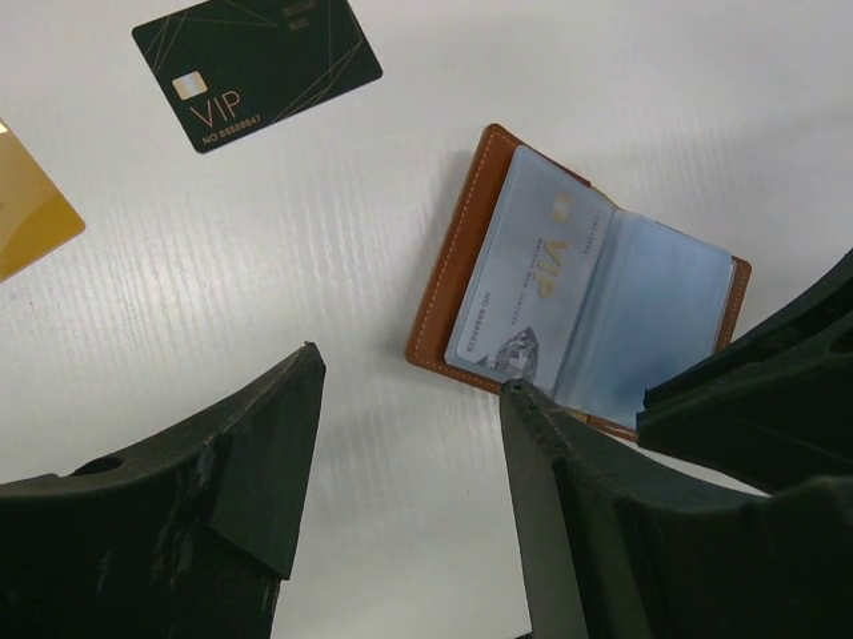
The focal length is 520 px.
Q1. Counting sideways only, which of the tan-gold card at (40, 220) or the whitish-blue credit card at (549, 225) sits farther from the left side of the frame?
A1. the whitish-blue credit card

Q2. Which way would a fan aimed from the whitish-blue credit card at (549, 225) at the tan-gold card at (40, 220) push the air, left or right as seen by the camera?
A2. left

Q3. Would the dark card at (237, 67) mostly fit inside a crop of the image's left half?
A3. yes

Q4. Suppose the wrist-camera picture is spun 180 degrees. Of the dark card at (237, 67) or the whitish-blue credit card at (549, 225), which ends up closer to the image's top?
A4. the whitish-blue credit card

